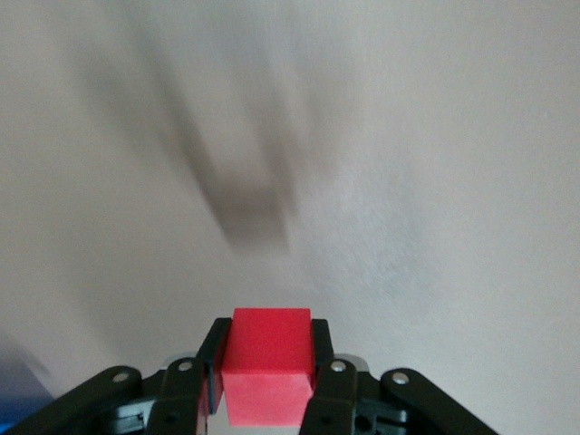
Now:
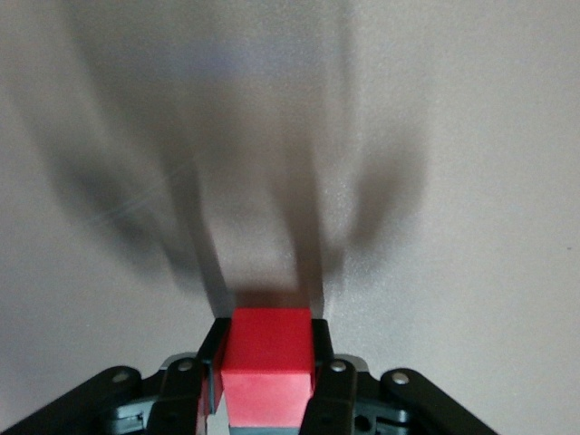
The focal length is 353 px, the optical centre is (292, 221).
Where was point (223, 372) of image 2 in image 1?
on the gripper
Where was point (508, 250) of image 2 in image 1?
out of view
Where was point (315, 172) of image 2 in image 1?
out of view
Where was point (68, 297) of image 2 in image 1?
out of view
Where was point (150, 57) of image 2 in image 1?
hidden
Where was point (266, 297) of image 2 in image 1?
out of view
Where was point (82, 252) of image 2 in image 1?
out of view
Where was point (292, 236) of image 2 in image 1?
out of view
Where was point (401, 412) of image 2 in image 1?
on the gripper
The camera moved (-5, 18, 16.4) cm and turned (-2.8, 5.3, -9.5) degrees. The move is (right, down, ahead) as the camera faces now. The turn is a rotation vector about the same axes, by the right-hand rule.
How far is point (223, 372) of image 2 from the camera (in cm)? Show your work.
Match in image 1: it moves with the camera, so can't triangulate
Estimated depth ~ 12.3 cm
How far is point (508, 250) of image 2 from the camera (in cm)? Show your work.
Match in image 1: out of view, so can't triangulate
Estimated depth ~ 14.2 cm
